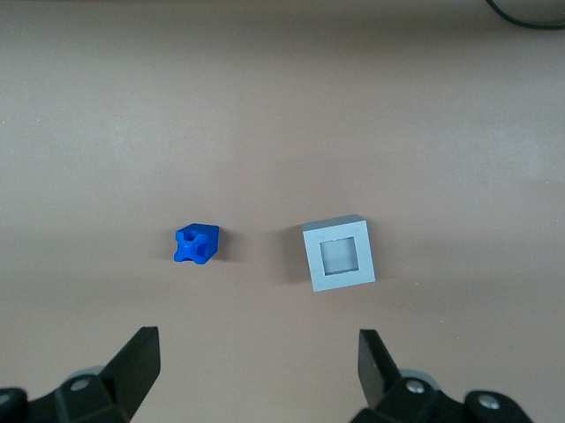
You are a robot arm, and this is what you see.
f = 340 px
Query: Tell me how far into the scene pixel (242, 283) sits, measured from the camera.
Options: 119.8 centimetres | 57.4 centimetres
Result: 57.4 centimetres
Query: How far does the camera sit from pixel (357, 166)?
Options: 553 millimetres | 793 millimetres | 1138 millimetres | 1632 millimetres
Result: 553 millimetres
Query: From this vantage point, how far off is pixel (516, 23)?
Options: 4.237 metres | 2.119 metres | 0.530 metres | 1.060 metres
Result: 0.530 metres
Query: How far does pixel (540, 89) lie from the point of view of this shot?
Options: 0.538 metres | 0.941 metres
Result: 0.538 metres
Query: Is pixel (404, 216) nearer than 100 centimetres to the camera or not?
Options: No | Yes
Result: Yes
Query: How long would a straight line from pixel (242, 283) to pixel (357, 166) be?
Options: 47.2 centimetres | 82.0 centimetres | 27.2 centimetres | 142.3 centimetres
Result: 27.2 centimetres
